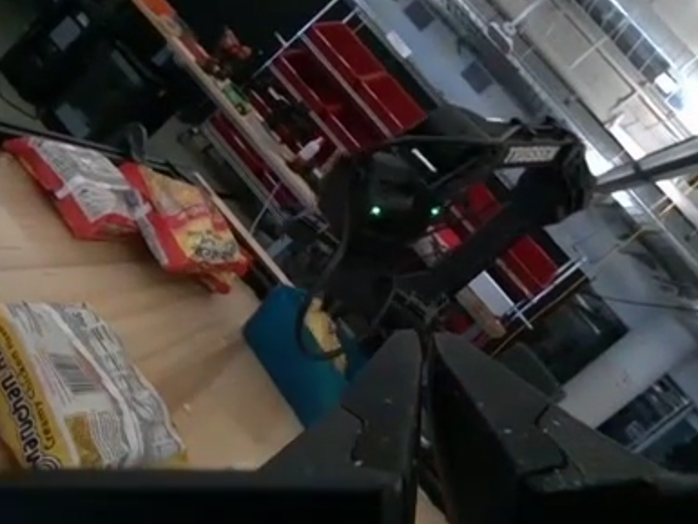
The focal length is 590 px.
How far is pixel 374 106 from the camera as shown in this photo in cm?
465.7

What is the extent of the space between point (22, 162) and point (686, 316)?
5319mm

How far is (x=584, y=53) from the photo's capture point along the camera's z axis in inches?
167.06

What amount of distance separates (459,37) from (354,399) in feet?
17.120

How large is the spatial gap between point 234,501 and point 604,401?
5381 mm

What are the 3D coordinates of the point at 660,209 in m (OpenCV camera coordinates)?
(2.542, -0.429, 4.659)

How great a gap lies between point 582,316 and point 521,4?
2548mm

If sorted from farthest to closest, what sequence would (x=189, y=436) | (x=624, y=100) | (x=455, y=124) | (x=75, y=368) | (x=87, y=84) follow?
1. (x=624, y=100)
2. (x=87, y=84)
3. (x=455, y=124)
4. (x=189, y=436)
5. (x=75, y=368)

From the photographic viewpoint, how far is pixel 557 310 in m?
4.903

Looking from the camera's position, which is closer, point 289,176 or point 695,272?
point 289,176

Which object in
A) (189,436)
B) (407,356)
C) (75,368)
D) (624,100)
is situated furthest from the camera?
(624,100)

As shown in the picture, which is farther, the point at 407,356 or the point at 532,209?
the point at 532,209

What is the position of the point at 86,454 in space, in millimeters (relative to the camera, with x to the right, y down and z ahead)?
(-133, 98, 303)

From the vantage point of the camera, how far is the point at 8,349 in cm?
31.8

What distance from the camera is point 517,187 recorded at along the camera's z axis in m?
0.735

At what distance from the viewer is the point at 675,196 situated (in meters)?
4.341

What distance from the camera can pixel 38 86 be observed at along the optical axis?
297.7 cm

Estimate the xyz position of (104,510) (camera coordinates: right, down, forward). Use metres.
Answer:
(-0.014, 0.015, 0.035)

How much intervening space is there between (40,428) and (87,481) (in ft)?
1.012

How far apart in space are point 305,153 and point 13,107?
4.851 feet

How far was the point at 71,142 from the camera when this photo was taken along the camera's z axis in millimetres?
615

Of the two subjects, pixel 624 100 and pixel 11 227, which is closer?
pixel 11 227

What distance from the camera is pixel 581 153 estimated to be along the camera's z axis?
68.3 cm
